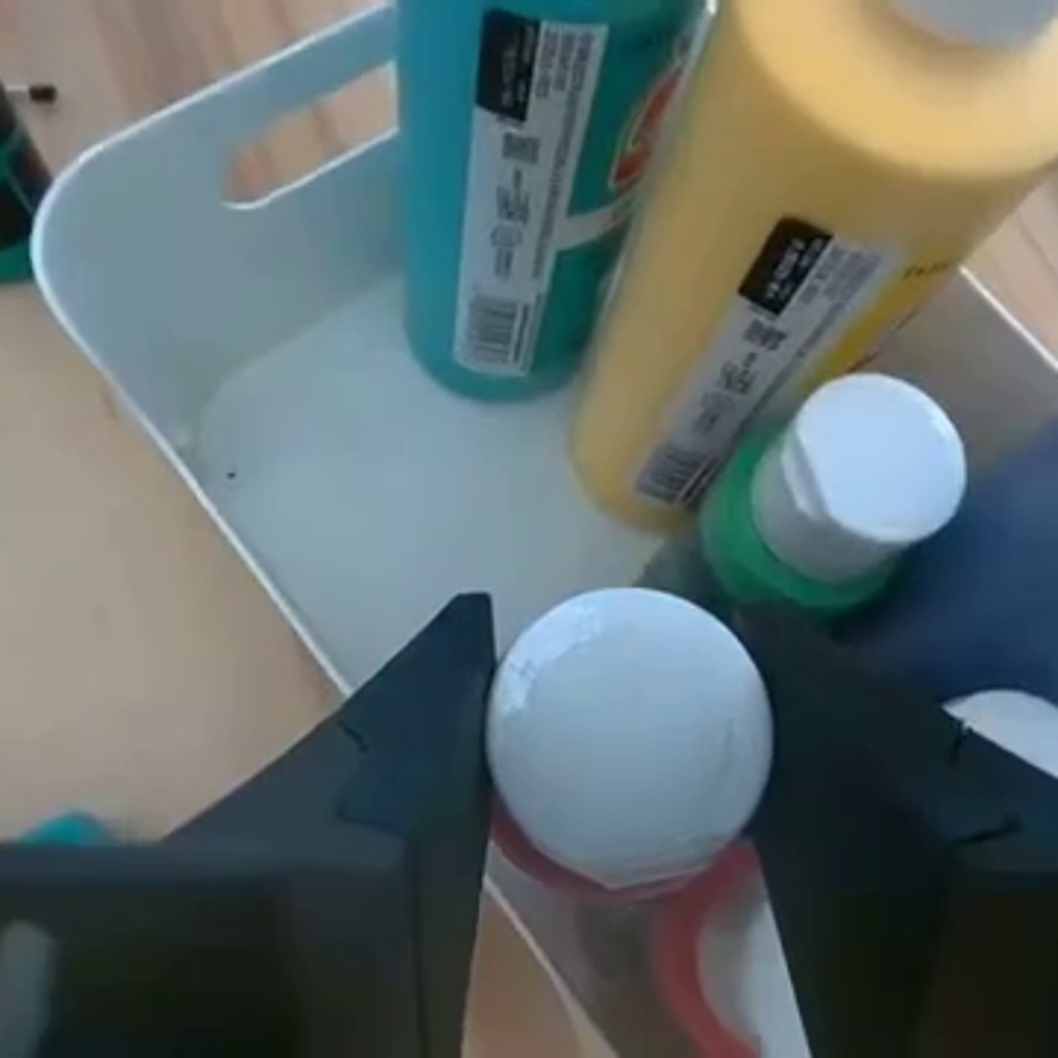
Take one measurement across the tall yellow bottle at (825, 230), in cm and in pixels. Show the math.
Real size ≈ 4.6 cm
Endpoints: (688, 96), (909, 312)
Size in the image = sqrt((909 - 688)^2 + (312 - 96)^2) = 309 px
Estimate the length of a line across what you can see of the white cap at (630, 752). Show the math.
Real size ≈ 2.6 cm
Endpoints: (630, 589), (630, 886)
Size in the image = 886 - 589 = 297 px
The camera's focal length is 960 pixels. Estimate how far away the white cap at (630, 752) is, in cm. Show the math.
Distance = focal length * real size / size in the image = 960 * 2.6 / 297 = 8.4 cm
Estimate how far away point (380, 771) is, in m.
0.066
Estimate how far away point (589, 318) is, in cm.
21.9
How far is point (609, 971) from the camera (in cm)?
20.1
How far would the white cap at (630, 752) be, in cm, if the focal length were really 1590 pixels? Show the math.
Distance = focal length * real size / size in the image = 1590 * 2.6 / 297 = 13.9 cm
